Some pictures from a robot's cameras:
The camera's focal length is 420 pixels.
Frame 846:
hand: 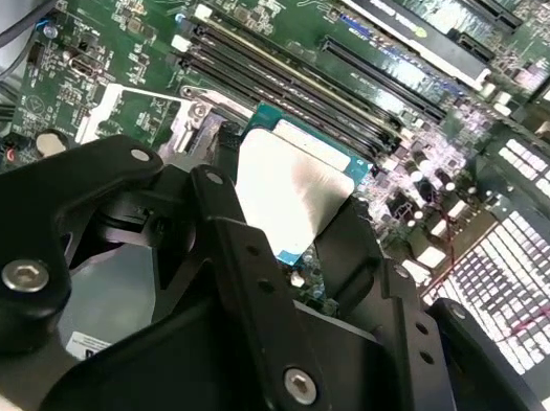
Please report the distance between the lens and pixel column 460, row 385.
3.9 in

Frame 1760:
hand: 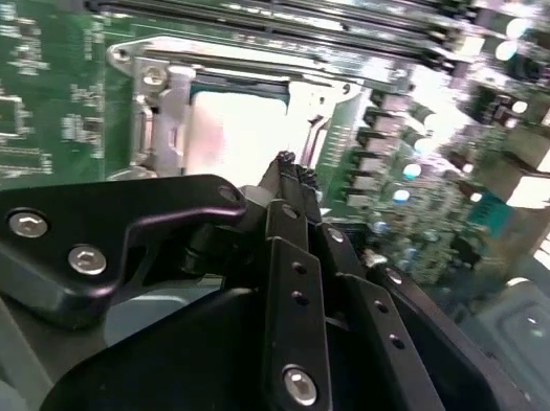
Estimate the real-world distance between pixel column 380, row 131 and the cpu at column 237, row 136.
2.7 in

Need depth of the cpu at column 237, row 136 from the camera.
6.9 in

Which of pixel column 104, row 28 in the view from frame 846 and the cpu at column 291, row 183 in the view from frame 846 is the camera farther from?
Pixel column 104, row 28 in the view from frame 846

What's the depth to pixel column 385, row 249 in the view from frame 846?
12.8 in

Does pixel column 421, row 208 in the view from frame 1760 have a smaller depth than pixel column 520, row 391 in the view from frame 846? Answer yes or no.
No

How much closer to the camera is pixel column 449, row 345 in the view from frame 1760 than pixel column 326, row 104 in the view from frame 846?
6.6 in

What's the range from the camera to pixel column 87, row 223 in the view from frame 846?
3.8 in

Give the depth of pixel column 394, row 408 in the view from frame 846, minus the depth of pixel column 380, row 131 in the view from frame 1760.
-4.9 in

